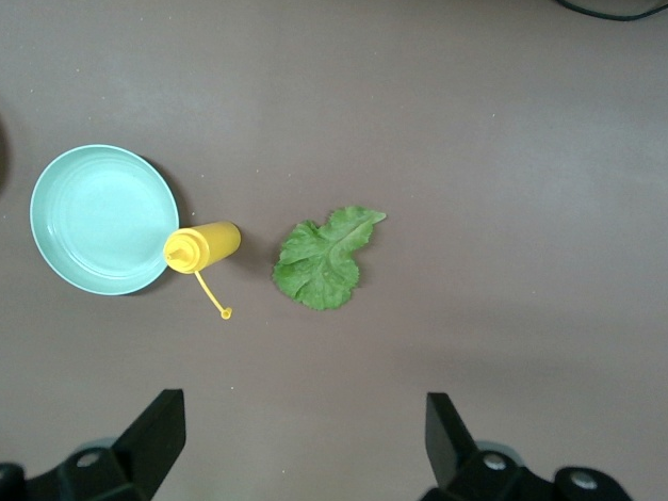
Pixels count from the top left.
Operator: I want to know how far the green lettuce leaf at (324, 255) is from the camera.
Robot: 55.1cm
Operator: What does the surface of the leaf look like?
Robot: It looks crinkled, with pale veins running through it.
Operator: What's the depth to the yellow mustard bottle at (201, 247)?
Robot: 42.3cm
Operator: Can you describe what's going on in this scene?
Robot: A pale turquoise plate, a yellow squeeze bottle lying on its side and a green leaf are laid out on a plain grey-brown surface. Two black gripper fingers reach in from the bottom corners, and a bit of dark cable shows at the top right.
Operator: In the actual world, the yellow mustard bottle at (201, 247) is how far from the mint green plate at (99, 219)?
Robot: 23.3cm
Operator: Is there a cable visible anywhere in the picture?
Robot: Yes, part of a dark cable shows at the top right corner.
